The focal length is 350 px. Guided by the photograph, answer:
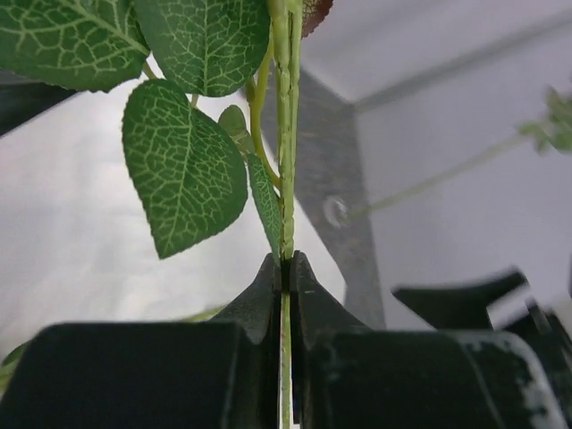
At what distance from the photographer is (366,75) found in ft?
2.851

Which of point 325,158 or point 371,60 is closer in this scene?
point 325,158

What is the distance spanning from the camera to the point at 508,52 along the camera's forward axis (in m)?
0.790

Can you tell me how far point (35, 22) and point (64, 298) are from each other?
0.911ft

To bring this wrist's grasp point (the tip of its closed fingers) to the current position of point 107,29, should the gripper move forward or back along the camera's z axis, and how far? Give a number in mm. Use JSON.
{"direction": "back", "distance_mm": 61}

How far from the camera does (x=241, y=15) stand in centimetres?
9.0

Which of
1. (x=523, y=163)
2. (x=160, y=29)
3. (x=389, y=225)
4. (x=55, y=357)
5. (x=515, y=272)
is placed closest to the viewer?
(x=55, y=357)

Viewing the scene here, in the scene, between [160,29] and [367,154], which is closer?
[160,29]

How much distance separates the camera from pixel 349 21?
0.678m

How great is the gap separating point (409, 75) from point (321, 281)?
0.596m

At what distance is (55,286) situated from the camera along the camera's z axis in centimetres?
29.3

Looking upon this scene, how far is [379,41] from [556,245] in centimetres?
56.3

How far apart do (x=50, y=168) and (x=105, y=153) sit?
2.21 inches

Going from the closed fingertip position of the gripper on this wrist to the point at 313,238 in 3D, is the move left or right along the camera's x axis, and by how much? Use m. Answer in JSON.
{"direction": "right", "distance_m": 0.042}

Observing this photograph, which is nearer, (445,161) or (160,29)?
(160,29)

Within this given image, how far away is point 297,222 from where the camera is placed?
608 mm

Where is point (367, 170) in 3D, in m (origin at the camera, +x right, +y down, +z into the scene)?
(0.212, -0.126, 0.968)

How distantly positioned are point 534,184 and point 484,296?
549mm

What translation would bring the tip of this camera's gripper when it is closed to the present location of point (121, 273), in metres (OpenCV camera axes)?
(-0.163, 0.037, 0.190)

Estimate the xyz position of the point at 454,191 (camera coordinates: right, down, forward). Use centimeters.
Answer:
(39.1, -5.8, 83.2)

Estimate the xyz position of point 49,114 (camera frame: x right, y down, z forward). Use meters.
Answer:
(-0.220, -0.092, 0.315)

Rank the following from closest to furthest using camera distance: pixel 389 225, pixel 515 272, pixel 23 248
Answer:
1. pixel 23 248
2. pixel 515 272
3. pixel 389 225

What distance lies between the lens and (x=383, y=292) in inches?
33.94

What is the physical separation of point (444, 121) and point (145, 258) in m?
0.780

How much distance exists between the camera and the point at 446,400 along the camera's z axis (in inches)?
1.17

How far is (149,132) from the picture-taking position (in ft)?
0.295

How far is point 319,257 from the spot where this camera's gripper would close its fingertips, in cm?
50.7
